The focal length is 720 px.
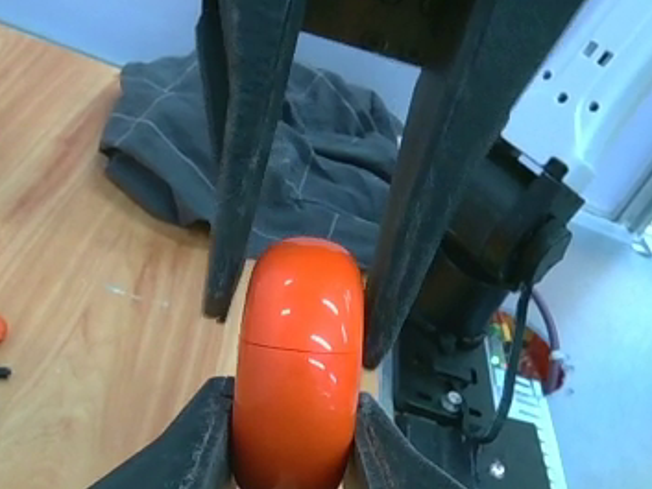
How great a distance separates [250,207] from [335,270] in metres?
0.020

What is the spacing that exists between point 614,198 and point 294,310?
0.760m

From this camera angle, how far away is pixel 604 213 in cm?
81.0

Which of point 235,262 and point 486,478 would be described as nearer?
point 235,262

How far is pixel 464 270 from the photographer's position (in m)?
0.480

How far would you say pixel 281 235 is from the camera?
538 millimetres

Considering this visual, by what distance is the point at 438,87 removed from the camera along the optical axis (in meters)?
0.132

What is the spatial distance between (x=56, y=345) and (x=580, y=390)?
1.238ft

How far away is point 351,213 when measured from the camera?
22.46 inches

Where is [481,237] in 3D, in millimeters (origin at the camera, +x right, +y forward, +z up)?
(94, 447, 4)

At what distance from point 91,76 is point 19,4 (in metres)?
0.170

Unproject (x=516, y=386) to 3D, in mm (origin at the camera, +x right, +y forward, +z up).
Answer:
(136, 517, -103)

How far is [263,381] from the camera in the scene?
0.356 feet

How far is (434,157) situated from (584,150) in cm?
33.0

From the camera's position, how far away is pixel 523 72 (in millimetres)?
123

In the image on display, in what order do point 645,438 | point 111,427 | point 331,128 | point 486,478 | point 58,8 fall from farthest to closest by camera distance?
point 58,8 → point 331,128 → point 645,438 → point 486,478 → point 111,427

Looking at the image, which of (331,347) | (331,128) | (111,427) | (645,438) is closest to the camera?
(331,347)

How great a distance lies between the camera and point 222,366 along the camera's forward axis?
1.398ft

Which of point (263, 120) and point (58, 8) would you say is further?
point (58, 8)

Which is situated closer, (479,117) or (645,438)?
(479,117)

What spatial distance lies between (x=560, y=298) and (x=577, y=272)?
0.209 ft

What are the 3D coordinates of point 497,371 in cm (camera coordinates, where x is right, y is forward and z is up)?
(12.3, 51.8, -9.2)

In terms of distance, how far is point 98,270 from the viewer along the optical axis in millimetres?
452
